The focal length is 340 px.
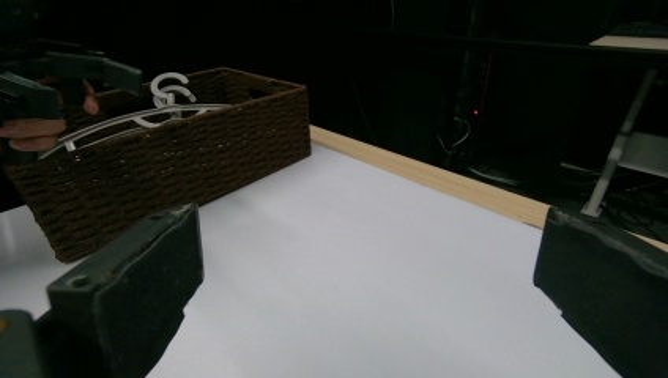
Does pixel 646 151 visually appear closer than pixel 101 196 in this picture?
No

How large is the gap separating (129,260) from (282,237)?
13.97 inches

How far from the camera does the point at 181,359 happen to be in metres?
0.283

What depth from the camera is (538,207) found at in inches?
18.66

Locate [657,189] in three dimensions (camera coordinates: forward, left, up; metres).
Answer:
(1.595, -1.518, -0.003)

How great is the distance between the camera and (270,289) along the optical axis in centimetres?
34.4

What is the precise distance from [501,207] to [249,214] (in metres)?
0.349

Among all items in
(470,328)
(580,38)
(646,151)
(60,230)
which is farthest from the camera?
(646,151)

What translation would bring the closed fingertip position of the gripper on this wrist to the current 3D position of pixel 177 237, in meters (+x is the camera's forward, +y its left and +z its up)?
(-0.036, 0.044, -0.004)

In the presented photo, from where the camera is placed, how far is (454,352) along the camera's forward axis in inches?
10.85

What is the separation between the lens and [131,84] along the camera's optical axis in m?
0.334

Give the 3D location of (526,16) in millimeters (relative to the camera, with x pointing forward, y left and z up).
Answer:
(1274, -725, 648)

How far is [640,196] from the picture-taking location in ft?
5.242

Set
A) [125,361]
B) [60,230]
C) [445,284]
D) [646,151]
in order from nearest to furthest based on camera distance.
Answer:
[125,361]
[445,284]
[60,230]
[646,151]

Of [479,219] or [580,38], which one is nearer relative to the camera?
[479,219]

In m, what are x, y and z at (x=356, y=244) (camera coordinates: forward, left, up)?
(0.394, -0.026, -0.064)

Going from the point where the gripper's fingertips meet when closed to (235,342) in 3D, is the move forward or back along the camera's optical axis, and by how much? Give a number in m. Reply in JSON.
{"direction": "forward", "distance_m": 0.182}

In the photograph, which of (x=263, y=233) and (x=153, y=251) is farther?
(x=263, y=233)

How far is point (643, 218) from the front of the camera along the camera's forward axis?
4.802 feet

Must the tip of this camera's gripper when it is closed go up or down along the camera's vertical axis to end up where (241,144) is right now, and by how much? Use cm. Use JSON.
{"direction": "up", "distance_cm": 7.1}

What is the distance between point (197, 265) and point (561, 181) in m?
2.005

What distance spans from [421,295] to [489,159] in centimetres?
147.8

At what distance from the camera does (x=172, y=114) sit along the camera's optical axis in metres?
0.610

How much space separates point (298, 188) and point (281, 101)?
0.440ft

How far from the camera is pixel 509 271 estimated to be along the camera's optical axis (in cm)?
34.6

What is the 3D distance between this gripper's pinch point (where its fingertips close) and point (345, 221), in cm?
32.4

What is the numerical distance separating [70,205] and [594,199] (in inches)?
69.80
